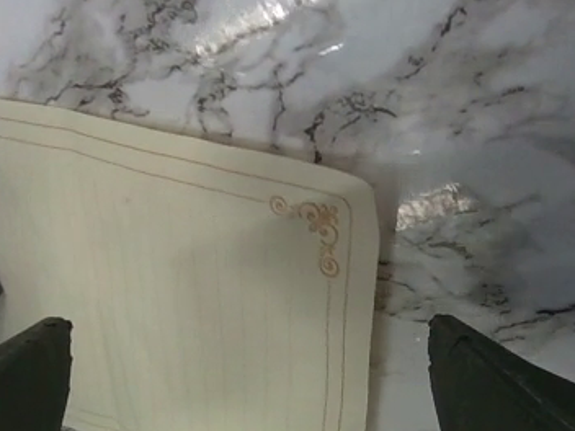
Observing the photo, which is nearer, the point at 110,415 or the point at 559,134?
the point at 559,134

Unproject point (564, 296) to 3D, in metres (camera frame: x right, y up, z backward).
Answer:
(0.063, -0.019, -0.147)

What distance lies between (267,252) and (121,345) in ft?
0.276

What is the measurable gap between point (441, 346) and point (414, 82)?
0.191ft

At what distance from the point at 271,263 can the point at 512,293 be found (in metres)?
0.066

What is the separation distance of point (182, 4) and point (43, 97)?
0.212 ft

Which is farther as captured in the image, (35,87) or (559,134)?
(35,87)

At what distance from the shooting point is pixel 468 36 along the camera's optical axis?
5.30 inches

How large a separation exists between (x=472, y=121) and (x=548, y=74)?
0.059 ft

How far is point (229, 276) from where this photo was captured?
0.194 metres

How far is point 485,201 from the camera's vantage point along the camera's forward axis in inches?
5.78

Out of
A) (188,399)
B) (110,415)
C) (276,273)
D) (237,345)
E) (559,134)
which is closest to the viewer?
(559,134)

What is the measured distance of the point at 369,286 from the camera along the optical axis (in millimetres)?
171

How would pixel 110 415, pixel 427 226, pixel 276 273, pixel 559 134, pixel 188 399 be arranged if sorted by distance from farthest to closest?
1. pixel 110 415
2. pixel 188 399
3. pixel 276 273
4. pixel 427 226
5. pixel 559 134

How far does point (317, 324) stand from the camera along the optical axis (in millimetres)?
185

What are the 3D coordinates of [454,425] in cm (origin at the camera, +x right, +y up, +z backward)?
(3.3, -4.2, -12.7)

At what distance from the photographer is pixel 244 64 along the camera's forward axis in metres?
0.162

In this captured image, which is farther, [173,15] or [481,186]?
[173,15]

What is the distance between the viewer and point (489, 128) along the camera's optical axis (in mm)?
140

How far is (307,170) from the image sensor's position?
166mm

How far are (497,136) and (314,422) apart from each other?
0.110m

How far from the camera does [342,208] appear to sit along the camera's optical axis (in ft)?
0.543

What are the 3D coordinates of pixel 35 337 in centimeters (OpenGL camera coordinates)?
(-5.1, -2.5, -12.7)
